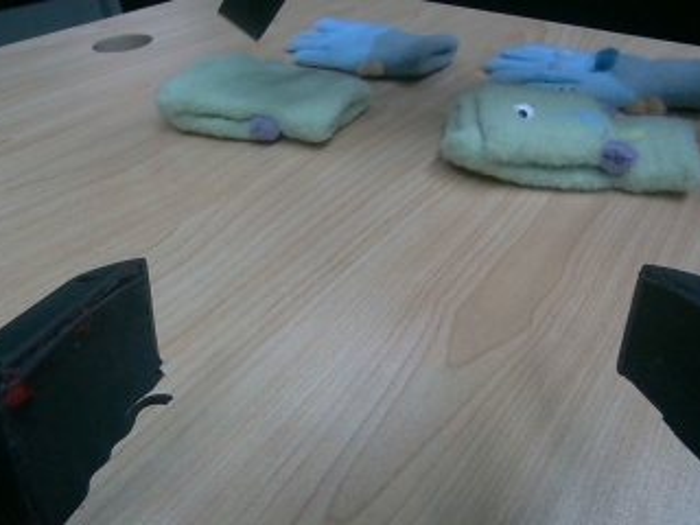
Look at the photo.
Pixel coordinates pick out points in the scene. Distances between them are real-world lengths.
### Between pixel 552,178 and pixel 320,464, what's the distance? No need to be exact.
7 inches

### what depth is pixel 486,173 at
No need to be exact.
9 inches

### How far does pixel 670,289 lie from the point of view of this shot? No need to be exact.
3 inches

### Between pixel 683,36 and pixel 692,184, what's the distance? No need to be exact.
12 inches

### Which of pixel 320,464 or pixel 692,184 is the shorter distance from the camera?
pixel 320,464

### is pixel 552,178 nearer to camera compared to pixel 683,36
yep

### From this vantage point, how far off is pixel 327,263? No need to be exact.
7 inches

